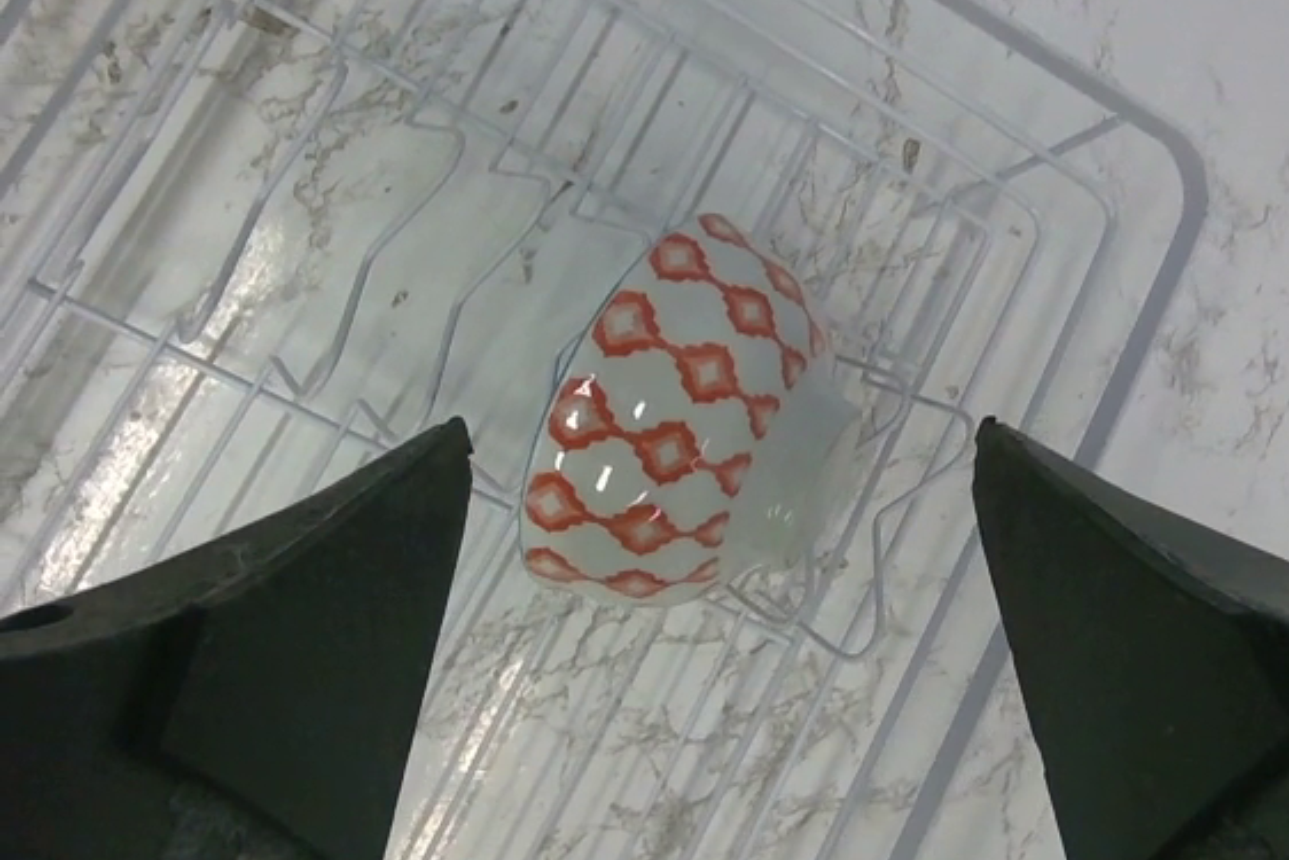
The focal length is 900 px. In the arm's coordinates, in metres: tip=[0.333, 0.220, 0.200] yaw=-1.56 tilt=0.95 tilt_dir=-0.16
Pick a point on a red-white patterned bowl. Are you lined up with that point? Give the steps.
Red-white patterned bowl: pixel (696, 446)
Where the gripper would land, going straight down: (663, 430)
Gap right in the image ≈ 0.007 m
Gap up in the image ≈ -0.004 m
Image right, in the arm's axes = (cos(yaw), sin(yaw)) = (cos(-1.56), sin(-1.56)) = (0.011, -1.000)
Image up, in the arm's axes = (-sin(yaw), cos(yaw)) = (1.000, 0.011)
Move = gap right × image right + gap up × image up = 0.007 × (0.011, -1.000) + (-0.004) × (1.000, 0.011) = (-0.004, -0.007) m
Goal = tip + move = (0.333, 0.220) + (-0.004, -0.007) = (0.329, 0.213) m
Length of the move = √((-0.004)² + (-0.007)²) = 0.008 m
Lined up (within 0.02 m)? 0.008 < 0.02, so yes
